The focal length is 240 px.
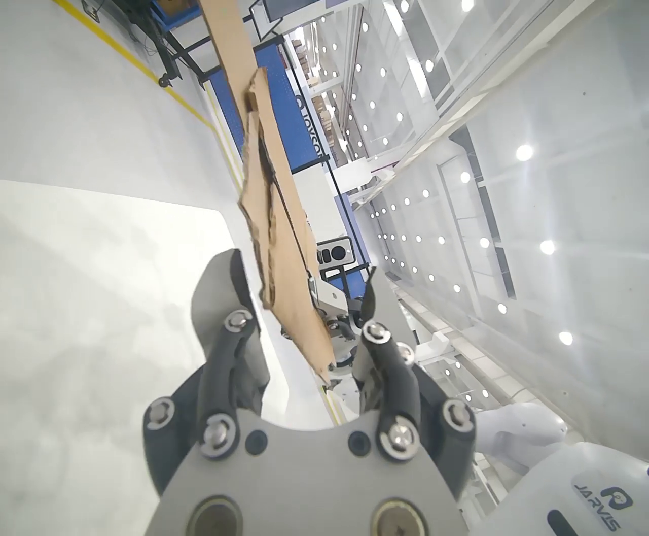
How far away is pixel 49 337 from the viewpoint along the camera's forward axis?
20.7 cm

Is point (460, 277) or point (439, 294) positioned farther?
point (439, 294)

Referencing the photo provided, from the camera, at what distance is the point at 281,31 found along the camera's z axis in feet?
8.785

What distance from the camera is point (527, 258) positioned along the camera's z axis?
3928mm

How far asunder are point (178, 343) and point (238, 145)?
3.318 meters

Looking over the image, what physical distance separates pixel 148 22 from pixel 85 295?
2521 mm

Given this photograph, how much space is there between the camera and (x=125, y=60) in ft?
5.006

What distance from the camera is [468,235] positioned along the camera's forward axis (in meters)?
5.081

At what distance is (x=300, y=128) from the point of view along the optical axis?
116.78 inches

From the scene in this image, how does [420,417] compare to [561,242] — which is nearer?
[420,417]

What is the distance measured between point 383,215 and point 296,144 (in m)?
4.832

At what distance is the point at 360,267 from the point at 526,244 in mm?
3062

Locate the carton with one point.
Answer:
(263,167)

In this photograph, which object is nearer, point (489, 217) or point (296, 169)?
point (296, 169)

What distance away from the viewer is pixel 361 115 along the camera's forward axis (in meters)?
6.597

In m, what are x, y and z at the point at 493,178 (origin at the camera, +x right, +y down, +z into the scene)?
(3.204, -1.631, 4.083)

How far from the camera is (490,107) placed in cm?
370.1

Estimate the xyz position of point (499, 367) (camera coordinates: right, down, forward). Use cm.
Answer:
(411.4, 205.3, 505.9)
